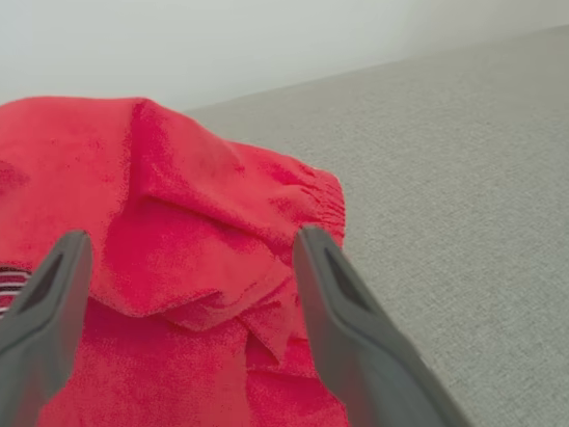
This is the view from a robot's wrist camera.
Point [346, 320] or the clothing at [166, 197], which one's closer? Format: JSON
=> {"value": "point [346, 320]"}
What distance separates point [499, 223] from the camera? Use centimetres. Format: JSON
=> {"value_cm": 40.5}
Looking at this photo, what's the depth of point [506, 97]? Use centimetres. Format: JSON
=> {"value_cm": 59.1}
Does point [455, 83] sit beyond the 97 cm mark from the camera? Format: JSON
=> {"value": false}
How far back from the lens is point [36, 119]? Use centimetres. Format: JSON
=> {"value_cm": 17.6}
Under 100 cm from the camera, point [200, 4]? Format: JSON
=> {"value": true}
